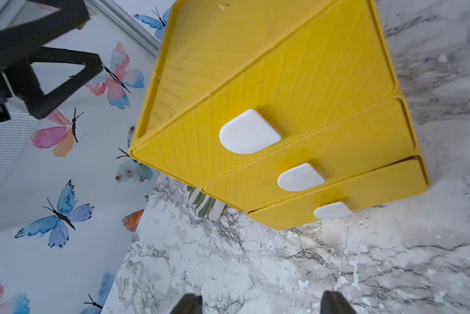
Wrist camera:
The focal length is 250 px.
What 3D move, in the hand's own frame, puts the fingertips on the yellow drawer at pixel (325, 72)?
right 37mm, up 70mm and forward 80mm
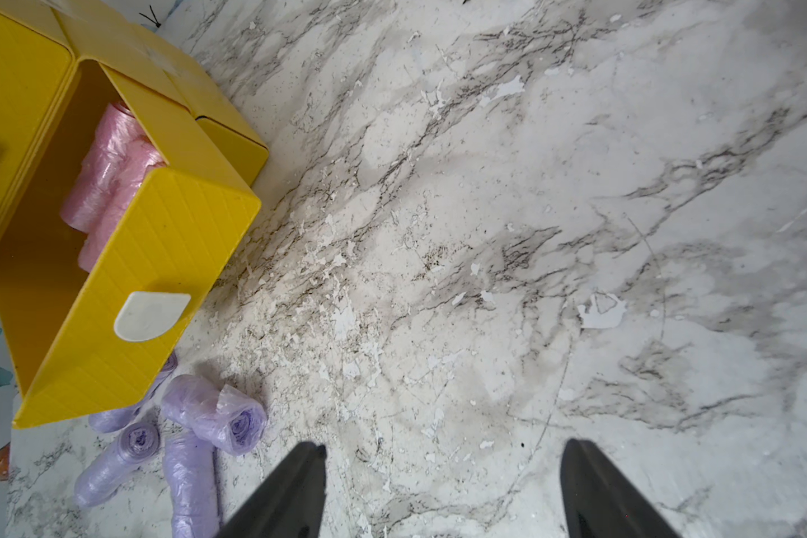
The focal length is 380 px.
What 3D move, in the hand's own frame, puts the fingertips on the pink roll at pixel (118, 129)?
left 238mm, up 39mm and forward 225mm
